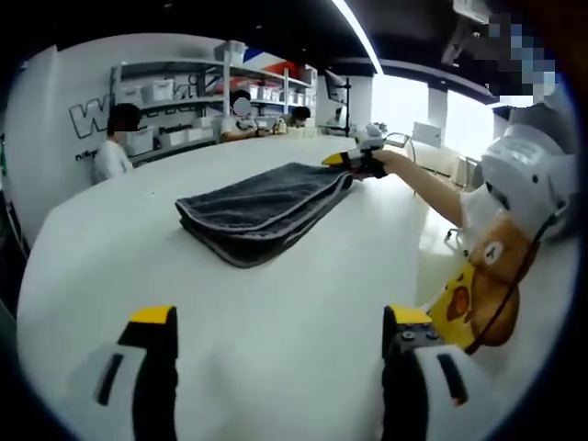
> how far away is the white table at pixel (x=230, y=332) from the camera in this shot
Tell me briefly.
15.0 centimeters from the camera.
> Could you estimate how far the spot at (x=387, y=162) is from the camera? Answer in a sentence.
It's 42.8 centimeters away.
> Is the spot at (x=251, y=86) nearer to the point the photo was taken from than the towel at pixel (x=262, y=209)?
Nope.
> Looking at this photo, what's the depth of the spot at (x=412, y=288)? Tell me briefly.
Approximately 19.0 centimeters.
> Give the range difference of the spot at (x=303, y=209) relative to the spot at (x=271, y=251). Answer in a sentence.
The spot at (x=303, y=209) is farther by 6.0 centimeters.
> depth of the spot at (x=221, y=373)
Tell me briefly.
Around 11.3 centimeters.
